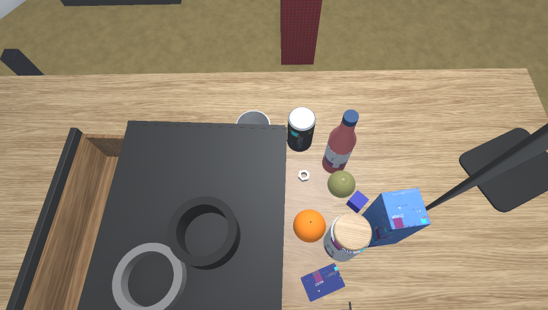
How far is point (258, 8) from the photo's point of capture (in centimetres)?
231.2

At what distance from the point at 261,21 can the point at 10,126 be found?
172.2 centimetres

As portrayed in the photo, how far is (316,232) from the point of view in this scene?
707mm

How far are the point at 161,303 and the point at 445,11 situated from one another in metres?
2.576

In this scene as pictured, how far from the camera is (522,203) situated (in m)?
0.781

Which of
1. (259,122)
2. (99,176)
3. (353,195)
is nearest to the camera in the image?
(99,176)

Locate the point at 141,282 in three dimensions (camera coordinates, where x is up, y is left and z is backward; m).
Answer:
(-0.192, 0.199, -0.488)

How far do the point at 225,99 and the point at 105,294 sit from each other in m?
0.594

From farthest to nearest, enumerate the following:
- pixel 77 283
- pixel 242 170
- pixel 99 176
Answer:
pixel 99 176 > pixel 77 283 > pixel 242 170

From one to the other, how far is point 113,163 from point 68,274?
0.232m

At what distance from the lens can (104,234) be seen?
0.520 metres

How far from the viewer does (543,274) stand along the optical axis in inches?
28.41

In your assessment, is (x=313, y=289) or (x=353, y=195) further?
(x=353, y=195)

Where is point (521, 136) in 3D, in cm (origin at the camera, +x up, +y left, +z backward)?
(4.9, -65.6, -85.7)

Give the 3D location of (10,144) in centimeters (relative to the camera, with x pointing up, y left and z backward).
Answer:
(2.7, 71.9, -88.3)

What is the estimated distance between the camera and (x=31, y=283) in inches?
20.41

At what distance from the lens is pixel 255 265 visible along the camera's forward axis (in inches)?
19.53

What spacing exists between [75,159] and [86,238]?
158mm

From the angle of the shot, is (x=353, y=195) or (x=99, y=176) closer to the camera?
(x=99, y=176)

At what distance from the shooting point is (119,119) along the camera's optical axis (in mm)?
912

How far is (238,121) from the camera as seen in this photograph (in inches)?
31.78

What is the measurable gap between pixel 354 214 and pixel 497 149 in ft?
1.602

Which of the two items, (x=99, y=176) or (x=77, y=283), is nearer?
(x=77, y=283)
